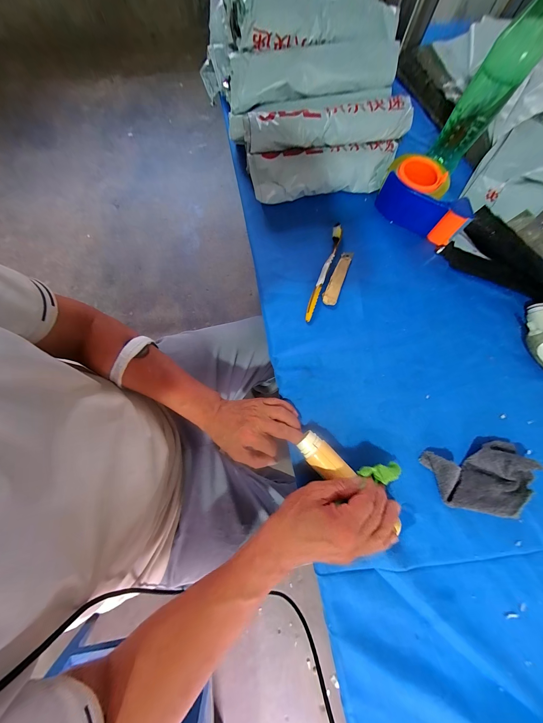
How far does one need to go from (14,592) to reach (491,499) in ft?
1.606

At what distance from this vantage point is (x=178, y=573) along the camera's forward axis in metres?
0.353

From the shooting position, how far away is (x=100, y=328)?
311mm

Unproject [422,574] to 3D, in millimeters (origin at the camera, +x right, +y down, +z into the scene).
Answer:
(190, 267, 295)

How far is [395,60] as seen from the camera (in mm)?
358

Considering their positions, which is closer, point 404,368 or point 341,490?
point 341,490

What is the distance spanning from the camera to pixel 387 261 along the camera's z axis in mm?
412

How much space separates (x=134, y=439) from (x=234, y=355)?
22.8 centimetres

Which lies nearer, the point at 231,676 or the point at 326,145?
the point at 326,145

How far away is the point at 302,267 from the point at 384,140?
0.854 feet

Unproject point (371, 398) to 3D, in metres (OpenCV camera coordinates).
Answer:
(0.149, 0.056, 0.352)

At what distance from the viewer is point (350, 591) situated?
288 millimetres

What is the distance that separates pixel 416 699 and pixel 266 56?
35.30 inches

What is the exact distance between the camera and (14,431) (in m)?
0.202

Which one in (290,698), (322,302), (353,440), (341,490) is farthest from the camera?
(290,698)

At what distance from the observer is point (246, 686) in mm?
739

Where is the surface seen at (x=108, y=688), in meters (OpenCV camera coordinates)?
(-0.156, 0.313, 0.225)

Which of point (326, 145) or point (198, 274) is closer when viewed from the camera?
point (326, 145)

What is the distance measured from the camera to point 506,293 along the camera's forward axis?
403 mm

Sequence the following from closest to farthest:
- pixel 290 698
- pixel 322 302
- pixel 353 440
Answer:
1. pixel 353 440
2. pixel 322 302
3. pixel 290 698

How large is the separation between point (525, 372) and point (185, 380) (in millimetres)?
529

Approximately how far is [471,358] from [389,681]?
427 millimetres

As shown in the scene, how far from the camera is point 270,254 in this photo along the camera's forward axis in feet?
1.310
